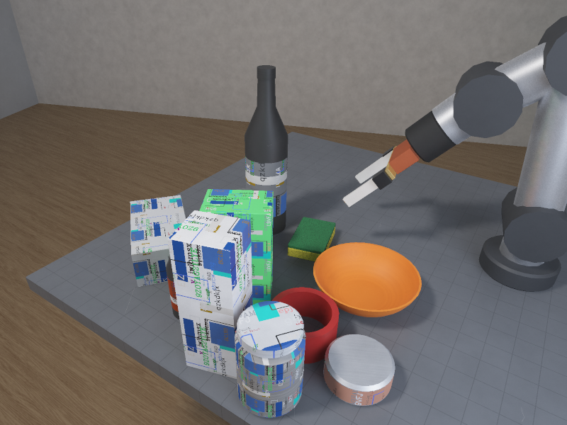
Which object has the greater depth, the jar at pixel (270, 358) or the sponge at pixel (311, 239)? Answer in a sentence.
Checking the jar at pixel (270, 358) against the sponge at pixel (311, 239), the farther from the camera turns out to be the sponge.
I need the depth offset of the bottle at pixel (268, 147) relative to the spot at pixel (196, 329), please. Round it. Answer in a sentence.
From the camera, the bottle at pixel (268, 147) is more distant than the spot at pixel (196, 329) by 21 centimetres.
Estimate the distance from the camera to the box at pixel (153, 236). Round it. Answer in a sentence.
From where the picture was taken, the box at pixel (153, 236) is about 67 centimetres away.
